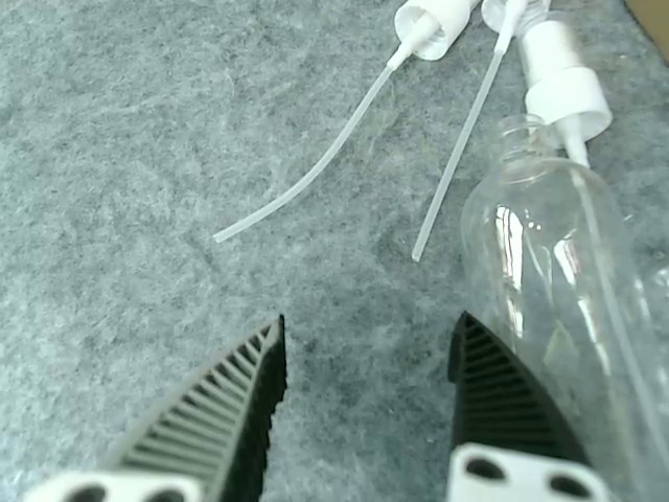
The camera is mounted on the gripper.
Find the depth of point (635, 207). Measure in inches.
approximately 5.9 inches

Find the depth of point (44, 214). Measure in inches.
approximately 7.3 inches

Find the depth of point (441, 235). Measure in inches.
approximately 6.2 inches

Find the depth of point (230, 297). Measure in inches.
approximately 6.4 inches

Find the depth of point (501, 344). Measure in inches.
approximately 4.9 inches

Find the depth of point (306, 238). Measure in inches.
approximately 6.5 inches

